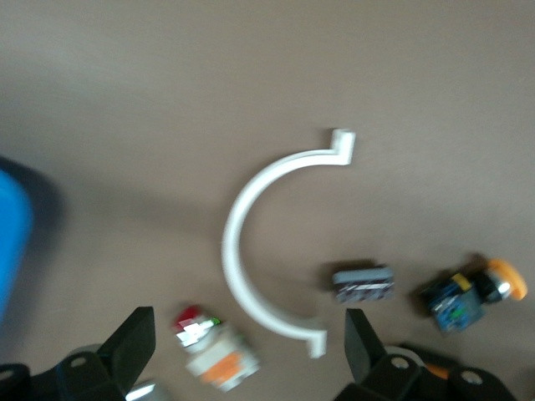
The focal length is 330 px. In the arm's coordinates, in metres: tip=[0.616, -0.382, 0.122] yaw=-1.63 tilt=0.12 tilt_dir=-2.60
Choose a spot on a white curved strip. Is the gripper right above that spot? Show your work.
White curved strip: at (231, 250)
Where the gripper would land: (248, 249)
Error right in the image ≈ -0.014 m
Error up in the image ≈ 0.008 m
Image right, in the arm's axes = (cos(yaw), sin(yaw)) = (cos(-1.63), sin(-1.63)) = (-0.059, -0.998)
Image up, in the arm's axes = (-sin(yaw), cos(yaw)) = (0.998, -0.059)
Move = error right × image right + error up × image up = -0.014 × (-0.059, -0.998) + 0.008 × (0.998, -0.059) = (0.009, 0.013) m
Goal = tip + move = (0.616, -0.382) + (0.009, 0.013) = (0.625, -0.369) m
Distance to move = √(0.009² + 0.013²) = 0.016 m
Lined up (within 0.02 m)? 0.016 < 0.02, so yes
